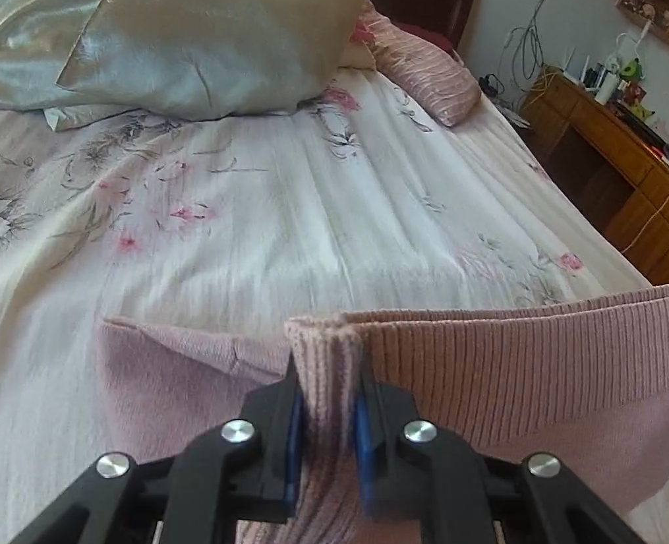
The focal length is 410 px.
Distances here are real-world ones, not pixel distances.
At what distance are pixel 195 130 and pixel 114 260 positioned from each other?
26.2 cm

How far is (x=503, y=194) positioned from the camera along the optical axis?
28.06 inches

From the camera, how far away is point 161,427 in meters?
0.237

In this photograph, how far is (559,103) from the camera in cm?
183.8

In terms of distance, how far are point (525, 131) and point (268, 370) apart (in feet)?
6.497

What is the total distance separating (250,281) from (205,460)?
0.295 meters

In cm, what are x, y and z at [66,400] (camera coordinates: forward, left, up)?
(24.1, 19.6, -9.6)

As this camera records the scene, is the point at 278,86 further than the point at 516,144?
No

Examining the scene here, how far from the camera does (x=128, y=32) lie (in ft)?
1.438

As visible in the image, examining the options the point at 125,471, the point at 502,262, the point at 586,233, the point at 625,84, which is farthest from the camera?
the point at 625,84

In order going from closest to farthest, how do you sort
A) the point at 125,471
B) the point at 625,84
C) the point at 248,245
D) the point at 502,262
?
the point at 125,471
the point at 248,245
the point at 502,262
the point at 625,84

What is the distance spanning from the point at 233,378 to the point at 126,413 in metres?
0.081

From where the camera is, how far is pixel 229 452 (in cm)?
7.0

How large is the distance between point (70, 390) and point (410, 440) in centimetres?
27.9

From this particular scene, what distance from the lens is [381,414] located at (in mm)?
87

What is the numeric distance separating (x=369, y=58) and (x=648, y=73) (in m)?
2.196

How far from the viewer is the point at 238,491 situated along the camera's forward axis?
6.5 centimetres

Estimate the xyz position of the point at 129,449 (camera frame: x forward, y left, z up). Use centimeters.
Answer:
(21.9, 13.0, -11.5)

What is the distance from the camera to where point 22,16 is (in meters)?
0.406

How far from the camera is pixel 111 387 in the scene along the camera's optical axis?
0.238m

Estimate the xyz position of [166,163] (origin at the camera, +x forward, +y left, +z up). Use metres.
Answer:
(0.430, 0.194, 0.125)

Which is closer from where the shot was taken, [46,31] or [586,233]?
[46,31]

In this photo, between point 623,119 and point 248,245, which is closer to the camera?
point 248,245
